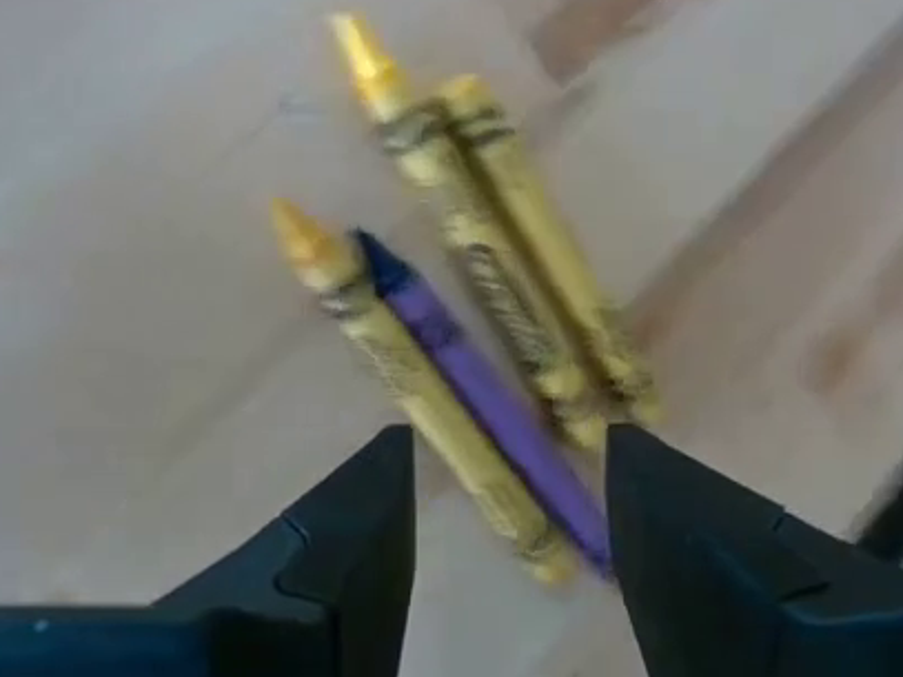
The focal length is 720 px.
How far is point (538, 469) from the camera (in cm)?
14.2
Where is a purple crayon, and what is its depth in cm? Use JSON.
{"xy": [498, 409], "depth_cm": 13.8}
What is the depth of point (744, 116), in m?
0.16
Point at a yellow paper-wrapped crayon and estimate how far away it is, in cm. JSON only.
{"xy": [409, 120], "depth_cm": 12.6}
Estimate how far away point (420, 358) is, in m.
0.13
